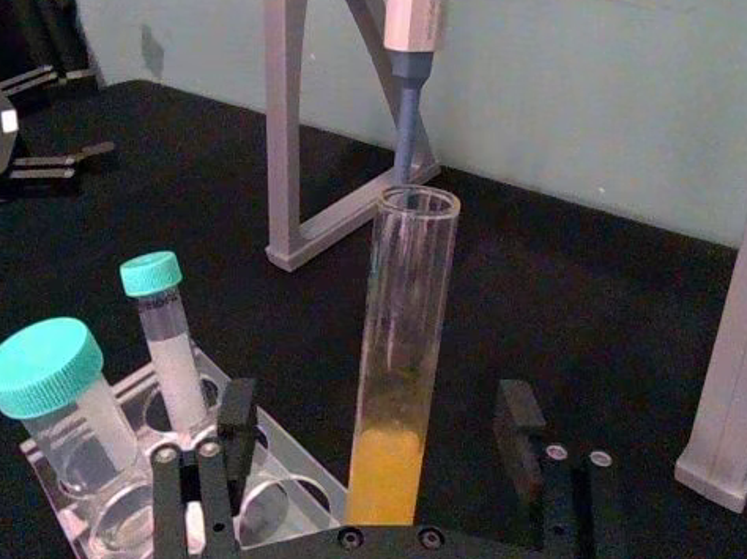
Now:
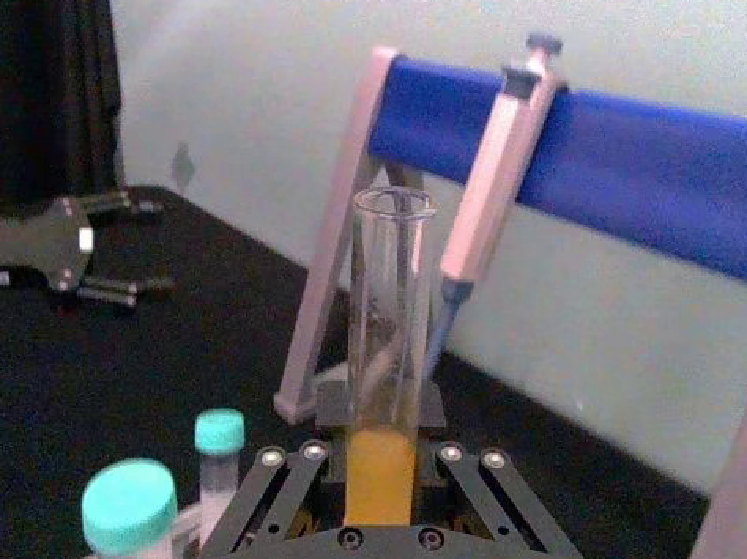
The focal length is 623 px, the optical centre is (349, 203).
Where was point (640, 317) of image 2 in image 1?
[650, 70]
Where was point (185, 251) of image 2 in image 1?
[166, 133]
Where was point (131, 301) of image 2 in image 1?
[69, 174]
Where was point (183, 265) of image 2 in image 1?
[165, 146]
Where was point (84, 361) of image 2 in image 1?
[71, 257]
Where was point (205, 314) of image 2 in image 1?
[191, 187]
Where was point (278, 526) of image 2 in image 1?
on the gripper
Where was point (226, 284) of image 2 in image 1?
[210, 154]
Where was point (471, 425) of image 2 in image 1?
[485, 233]
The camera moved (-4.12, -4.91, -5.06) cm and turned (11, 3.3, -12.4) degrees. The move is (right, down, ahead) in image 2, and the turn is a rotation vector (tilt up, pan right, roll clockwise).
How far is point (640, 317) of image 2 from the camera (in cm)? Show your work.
In image 1: (650, 70)
Lens distortion: small
With the camera's turn undone = (650, 70) rotated by (-11, -3.3, 12.4) degrees = (612, 253)
Disparity in y = 253 − 317 = -64 px
Pixels from centre = 253 − 203 = 50 px
Depth = (focal length × move down − pixels from centre × move ahead) ÷ disparity = (623 × (-4.91) − 50 × (-5.06)) ÷ (-64) = (-3058.93 − (-253)) ÷ (-64) = -2805.93 ÷ (-64) = 43.8 cm
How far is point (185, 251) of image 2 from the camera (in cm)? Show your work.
In image 1: (166, 133)
Lens distortion: small
With the camera's turn undone = (166, 133) rotated by (-11, -3.3, 12.4) degrees = (135, 210)
Disparity in x = 135 − 185 = -50 px
Pixels from centre = 135 − 349 = -214 px
Depth = (focal length × move right − pixels from centre × move ahead) ÷ disparity = (623 × (-4.12) − (-214) × (-5.06)) ÷ (-50) = (-2566.76 − 1082.84) ÷ (-50) = -3649.6 ÷ (-50) = 73.0 cm
